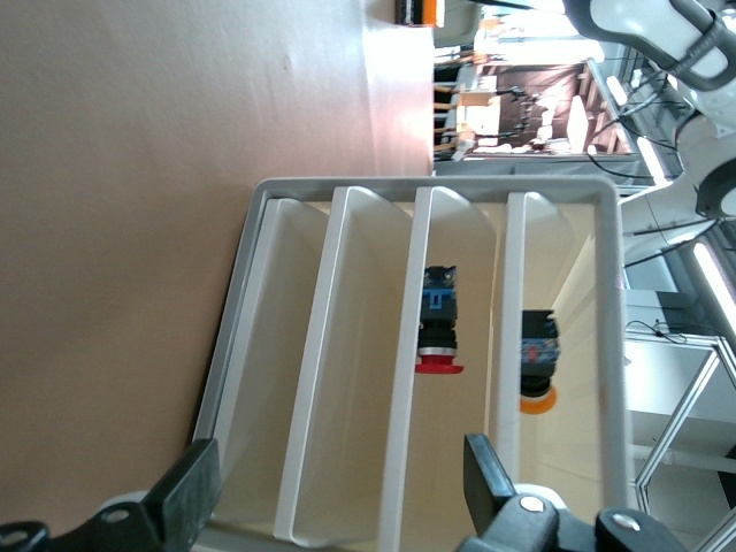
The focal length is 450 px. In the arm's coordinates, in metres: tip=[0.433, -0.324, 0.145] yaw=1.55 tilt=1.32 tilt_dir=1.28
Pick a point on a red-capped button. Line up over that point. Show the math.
Red-capped button: pixel (439, 329)
Spot straight below the gripper: (29, 395)
Error right in the picture: about 0.168 m
Error up in the picture: about -0.029 m, ignoring height (the point only appears above the landing spot because of the viewpoint)
Picture right, in the arm's axes = (cos(yaw), sin(yaw)) = (cos(1.55), sin(1.55)) = (0.021, 1.000)
Picture up, in the arm's axes = (-sin(yaw), cos(yaw)) = (-1.000, 0.021)
Move = error right * picture right + error up * picture up = 0.168 * (0.021, 1.000) + (-0.029) * (-1.000, 0.021) = (0.033, 0.167) m
New position = tip + move = (0.433, -0.324) + (0.033, 0.167) = (0.466, -0.157) m
Length of the move = sqrt(0.033^2 + 0.167^2) = 0.170 m
Lined up before the move (within 0.02 m)? 0.170 >= 0.02, so no
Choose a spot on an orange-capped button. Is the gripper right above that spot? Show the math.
Orange-capped button: pixel (536, 362)
Spot straight below the gripper: (29, 395)
Error right in the picture: about 0.160 m
Error up in the picture: about -0.043 m, ignoring height (the point only appears above the landing spot because of the viewpoint)
Picture right, in the arm's axes = (cos(yaw), sin(yaw)) = (cos(1.55), sin(1.55)) = (0.021, 1.000)
Picture up, in the arm's axes = (-sin(yaw), cos(yaw)) = (-1.000, 0.021)
Move = error right * picture right + error up * picture up = 0.160 * (0.021, 1.000) + (-0.043) * (-1.000, 0.021) = (0.046, 0.159) m
New position = tip + move = (0.433, -0.324) + (0.046, 0.159) = (0.479, -0.165) m
Length of the move = sqrt(0.046^2 + 0.159^2) = 0.166 m
Lined up (within 0.02 m)? 0.166 >= 0.02, so no
